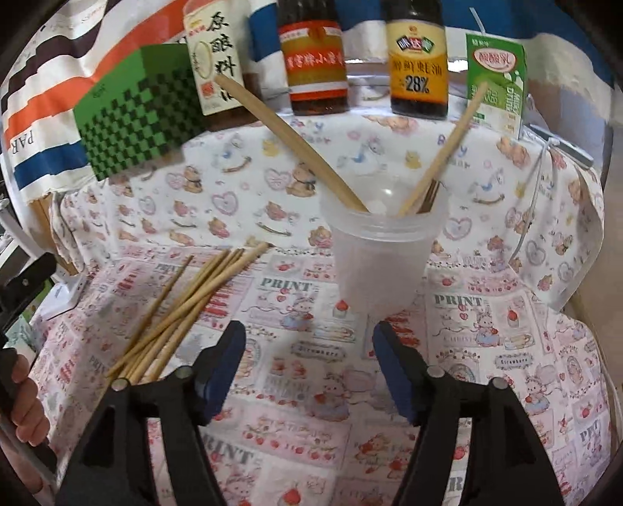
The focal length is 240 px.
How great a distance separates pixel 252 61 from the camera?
0.188 metres

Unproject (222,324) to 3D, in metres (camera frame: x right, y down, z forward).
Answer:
(-0.081, 0.057, 0.206)

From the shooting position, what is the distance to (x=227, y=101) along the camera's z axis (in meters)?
0.197

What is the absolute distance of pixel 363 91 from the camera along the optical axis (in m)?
0.235

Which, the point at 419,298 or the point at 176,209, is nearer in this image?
the point at 419,298

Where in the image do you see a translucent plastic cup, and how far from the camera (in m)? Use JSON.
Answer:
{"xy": [382, 253], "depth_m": 0.144}

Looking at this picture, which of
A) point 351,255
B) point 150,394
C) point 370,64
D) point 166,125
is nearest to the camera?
point 150,394

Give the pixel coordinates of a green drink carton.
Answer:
[497, 82]

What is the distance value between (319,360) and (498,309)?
0.180 metres

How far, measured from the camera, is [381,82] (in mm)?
226

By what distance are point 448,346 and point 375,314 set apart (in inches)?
2.76

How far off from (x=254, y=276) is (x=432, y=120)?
0.237m

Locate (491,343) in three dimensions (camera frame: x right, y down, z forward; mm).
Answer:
(157, 69, 152)

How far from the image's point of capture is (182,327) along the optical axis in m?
0.201

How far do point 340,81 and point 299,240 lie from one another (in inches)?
7.12

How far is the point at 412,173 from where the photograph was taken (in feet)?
0.628

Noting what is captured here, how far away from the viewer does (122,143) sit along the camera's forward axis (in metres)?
0.186

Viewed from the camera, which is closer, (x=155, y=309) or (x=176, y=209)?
(x=155, y=309)

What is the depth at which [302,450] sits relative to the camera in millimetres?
119
